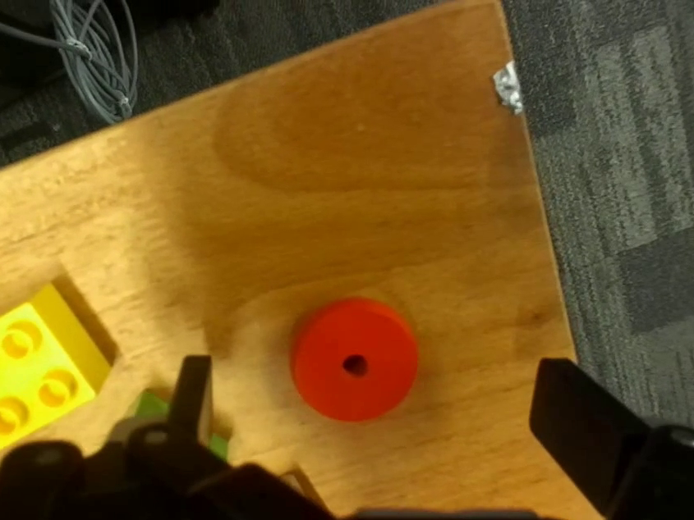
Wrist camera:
**After mirroring the image left-to-right, is the yellow block at x=24, y=370 on the right or left side?**
right

**Sweeping across the picture rightward, which of the yellow block at x=24, y=370 or the red-orange disc gets touched last?**
the red-orange disc

